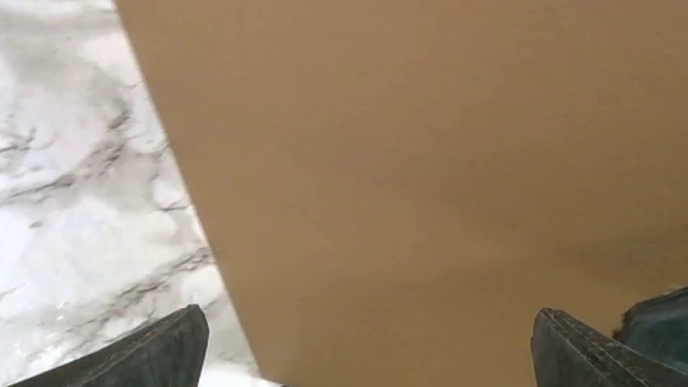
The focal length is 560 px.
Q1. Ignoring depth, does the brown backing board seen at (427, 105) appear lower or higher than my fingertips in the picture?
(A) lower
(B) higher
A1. B

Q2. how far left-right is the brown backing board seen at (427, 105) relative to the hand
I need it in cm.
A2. Right by 1.9 cm.

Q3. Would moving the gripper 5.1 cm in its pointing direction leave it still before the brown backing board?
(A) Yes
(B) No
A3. A

